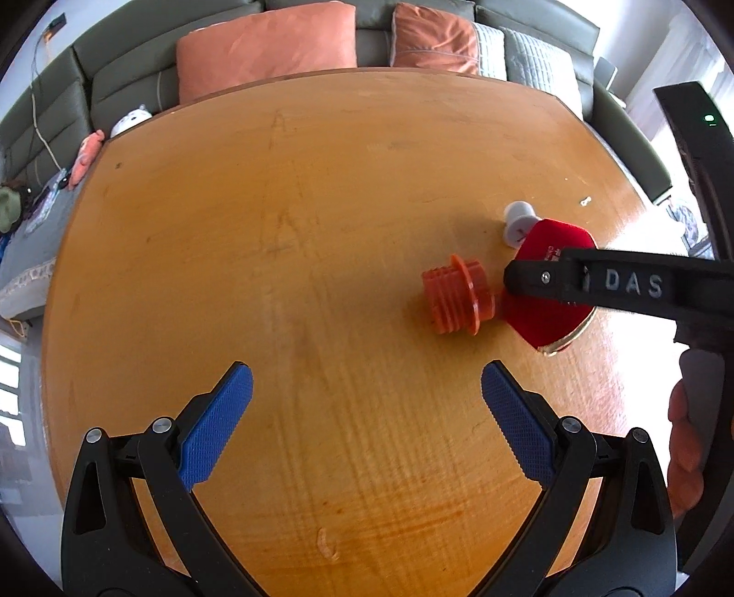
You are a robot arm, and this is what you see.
Looking through the camera, pixel x=511, y=269 is about 15 cm away.
In this photo, of the wooden table at x=275, y=229 and the orange threaded plastic cap at x=457, y=296, the one closer to the camera is the orange threaded plastic cap.
The distance from the wooden table at x=275, y=229 to pixel x=511, y=269 is 15 cm.
When pixel x=394, y=96 and pixel x=369, y=291 are compared by camera distance, the farther is pixel x=394, y=96.
The distance of pixel x=394, y=96 from the orange threaded plastic cap at x=457, y=296 is about 25 cm.
The distance from the camera to pixel x=205, y=356 is 15 cm.
Measured from the camera, pixel x=288, y=419 is 14 cm away.
The direct distance between pixel x=205, y=356 and pixel x=369, y=291 works out to 11 cm.
